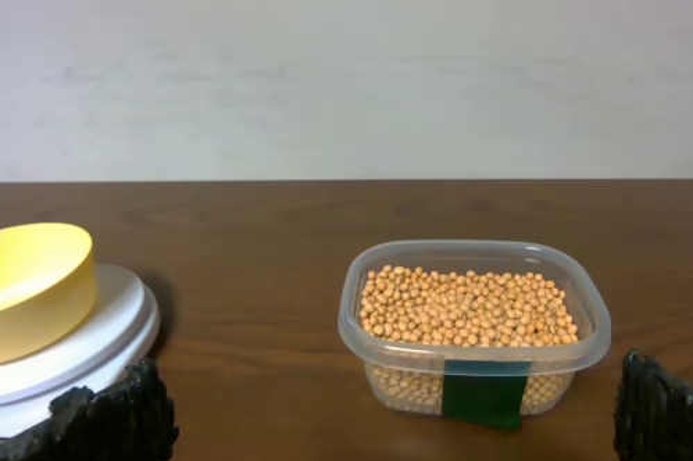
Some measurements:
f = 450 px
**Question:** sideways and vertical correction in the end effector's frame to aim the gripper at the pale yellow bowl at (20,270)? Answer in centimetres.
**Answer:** 27.5 centimeters left / 8.3 centimeters down

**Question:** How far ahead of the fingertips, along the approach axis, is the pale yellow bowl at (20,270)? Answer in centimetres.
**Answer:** 22.3 centimeters

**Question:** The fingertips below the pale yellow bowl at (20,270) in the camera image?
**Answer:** yes

